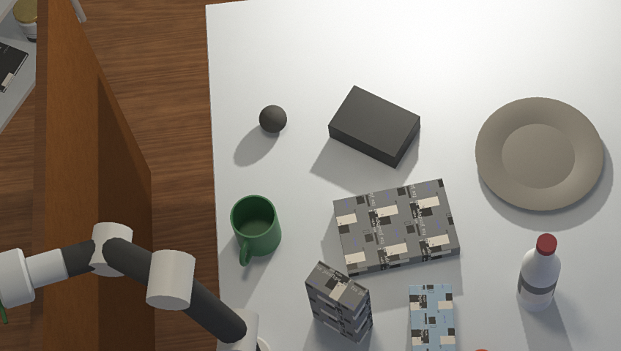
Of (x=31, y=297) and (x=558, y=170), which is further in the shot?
(x=558, y=170)

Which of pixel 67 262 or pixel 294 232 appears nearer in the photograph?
pixel 67 262

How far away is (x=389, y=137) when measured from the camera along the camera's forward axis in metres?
2.09

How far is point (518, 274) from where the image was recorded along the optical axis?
6.594 ft

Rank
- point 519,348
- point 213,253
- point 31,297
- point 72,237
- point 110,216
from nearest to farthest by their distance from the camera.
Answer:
point 31,297 → point 519,348 → point 72,237 → point 110,216 → point 213,253

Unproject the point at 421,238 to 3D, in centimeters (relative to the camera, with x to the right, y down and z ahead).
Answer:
(18.6, 10.5, 201.8)

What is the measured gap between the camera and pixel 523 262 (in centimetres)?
186.4

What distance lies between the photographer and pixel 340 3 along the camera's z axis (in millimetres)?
2269

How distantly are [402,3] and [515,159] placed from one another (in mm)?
385

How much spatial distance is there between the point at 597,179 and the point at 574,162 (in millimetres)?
49

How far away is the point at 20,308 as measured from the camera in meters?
2.82

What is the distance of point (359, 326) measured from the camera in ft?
6.26

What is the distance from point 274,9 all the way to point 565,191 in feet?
2.13

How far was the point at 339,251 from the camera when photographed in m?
2.06

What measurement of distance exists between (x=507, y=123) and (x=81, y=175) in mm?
779

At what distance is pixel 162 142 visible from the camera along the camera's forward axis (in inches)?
117.17

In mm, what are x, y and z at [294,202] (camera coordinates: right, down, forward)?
(-29, 47, 2101)

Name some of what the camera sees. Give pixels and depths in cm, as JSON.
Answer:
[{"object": "plate", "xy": [539, 153], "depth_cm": 209.7}, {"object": "book", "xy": [396, 227], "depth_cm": 202.9}]
